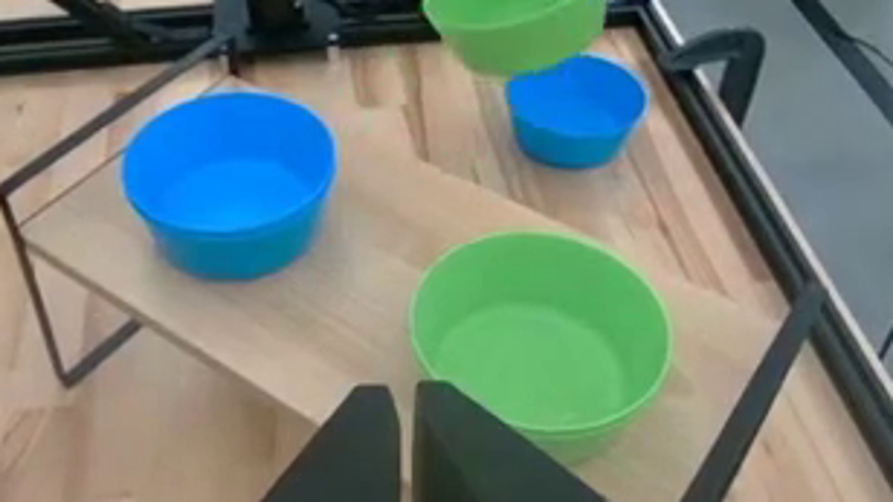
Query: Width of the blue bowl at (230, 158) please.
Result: roughly 0.118 m
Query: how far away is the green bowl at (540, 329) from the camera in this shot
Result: roughly 0.475 m
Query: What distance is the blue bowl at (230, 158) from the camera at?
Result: roughly 0.584 m
